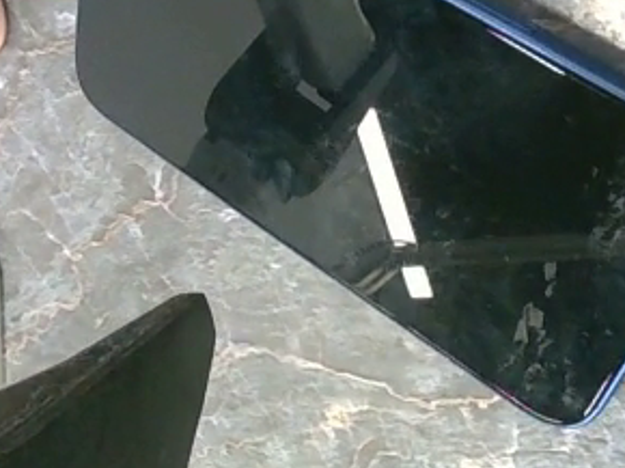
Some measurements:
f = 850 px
Work out which of the spot at pixel 300,223 and the spot at pixel 235,404 is closer to the camera. Return JSON.
Answer: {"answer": "spot at pixel 300,223"}
Is the spot at pixel 436,9 less than 4 inches from the camera? Return JSON.
Answer: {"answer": false}
From the camera's point of view, which is nearer: the spot at pixel 128,29 or the spot at pixel 449,121? Return JSON.
Answer: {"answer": "spot at pixel 449,121"}
